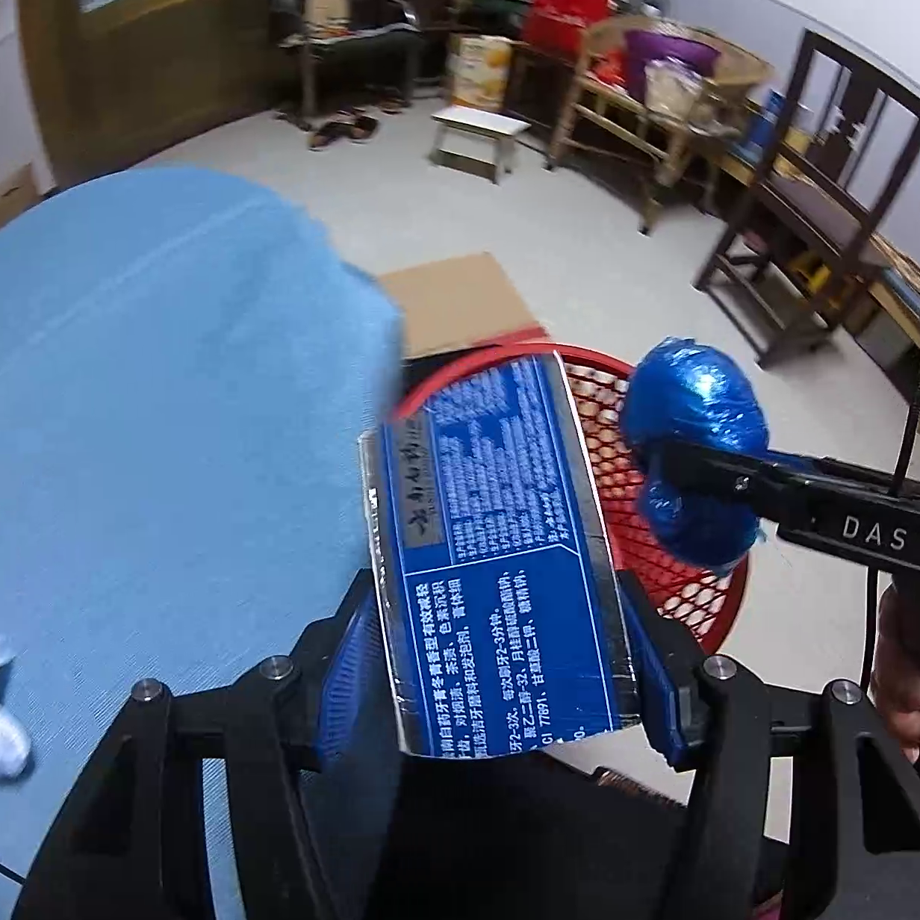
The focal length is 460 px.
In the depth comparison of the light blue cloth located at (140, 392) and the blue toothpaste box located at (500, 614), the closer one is the blue toothpaste box.
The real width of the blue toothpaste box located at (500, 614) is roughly 57 millimetres.
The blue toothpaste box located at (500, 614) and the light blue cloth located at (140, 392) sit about 241 millimetres from each other.
